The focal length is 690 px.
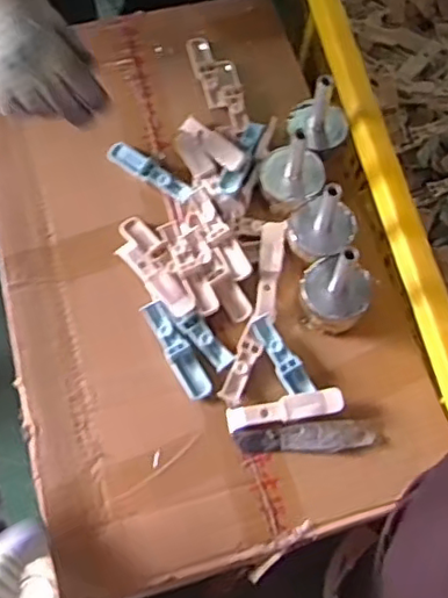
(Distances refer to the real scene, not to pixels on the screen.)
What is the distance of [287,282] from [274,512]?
8.09 inches

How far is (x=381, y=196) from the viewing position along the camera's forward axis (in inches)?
24.24

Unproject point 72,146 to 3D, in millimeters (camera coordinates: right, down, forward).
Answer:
(-151, -152, 685)

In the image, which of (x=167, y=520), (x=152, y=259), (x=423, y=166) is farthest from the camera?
(x=423, y=166)

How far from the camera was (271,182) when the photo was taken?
644 mm

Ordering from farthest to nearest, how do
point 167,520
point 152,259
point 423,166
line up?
point 423,166 > point 152,259 > point 167,520

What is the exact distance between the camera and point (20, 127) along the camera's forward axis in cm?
68.5

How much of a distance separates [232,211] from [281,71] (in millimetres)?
177

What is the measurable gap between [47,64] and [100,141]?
0.120m

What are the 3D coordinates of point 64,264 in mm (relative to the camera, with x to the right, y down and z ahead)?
(-149, -33, 644)

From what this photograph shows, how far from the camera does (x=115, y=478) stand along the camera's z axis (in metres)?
0.578

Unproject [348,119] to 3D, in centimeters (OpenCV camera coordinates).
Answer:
(12.0, -17.2, 65.5)

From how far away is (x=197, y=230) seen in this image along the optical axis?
2.092 feet

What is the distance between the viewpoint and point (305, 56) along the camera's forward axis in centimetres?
86.8

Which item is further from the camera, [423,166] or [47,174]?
[423,166]

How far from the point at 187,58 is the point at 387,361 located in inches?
14.83

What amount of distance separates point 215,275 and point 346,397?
0.523 feet

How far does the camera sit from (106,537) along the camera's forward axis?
1.837ft

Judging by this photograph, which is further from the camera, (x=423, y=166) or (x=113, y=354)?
(x=423, y=166)

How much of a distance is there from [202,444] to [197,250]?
17.4cm

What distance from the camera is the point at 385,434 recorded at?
0.607 metres

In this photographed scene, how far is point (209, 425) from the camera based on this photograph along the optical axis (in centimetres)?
59.8
